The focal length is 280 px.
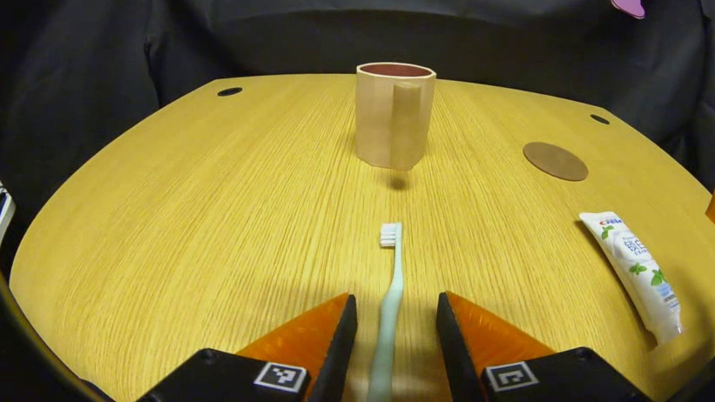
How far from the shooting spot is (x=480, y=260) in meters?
0.18

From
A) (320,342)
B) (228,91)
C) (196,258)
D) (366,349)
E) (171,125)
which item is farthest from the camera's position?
(228,91)

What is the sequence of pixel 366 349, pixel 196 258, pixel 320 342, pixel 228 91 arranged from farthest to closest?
1. pixel 228 91
2. pixel 196 258
3. pixel 366 349
4. pixel 320 342

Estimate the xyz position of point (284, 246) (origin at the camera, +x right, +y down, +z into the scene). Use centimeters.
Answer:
(-5.3, 3.7, 19.3)

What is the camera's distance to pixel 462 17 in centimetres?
43.1

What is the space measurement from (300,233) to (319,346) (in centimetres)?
11.5

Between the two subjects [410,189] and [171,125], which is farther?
[171,125]

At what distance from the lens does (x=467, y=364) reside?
0.08m

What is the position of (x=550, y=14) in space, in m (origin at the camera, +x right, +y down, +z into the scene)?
(0.411, -0.479, 0.369)

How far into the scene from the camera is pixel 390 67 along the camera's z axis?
0.785 feet

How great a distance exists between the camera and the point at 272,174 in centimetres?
26.0

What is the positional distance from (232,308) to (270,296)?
1.12 inches

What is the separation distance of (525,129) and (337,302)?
1.221ft

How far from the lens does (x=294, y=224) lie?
0.689 feet

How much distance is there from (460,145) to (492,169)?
0.183 feet

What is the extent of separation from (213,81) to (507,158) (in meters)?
0.67

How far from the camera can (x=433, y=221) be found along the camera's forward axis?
20.8 cm

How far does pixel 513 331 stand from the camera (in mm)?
95

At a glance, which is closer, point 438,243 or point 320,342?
point 320,342

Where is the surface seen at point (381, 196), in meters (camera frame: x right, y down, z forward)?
(0.020, -0.005, 0.233)

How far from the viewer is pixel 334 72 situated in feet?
1.82

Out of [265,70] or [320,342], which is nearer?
[320,342]

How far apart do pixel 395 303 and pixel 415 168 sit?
0.16 m
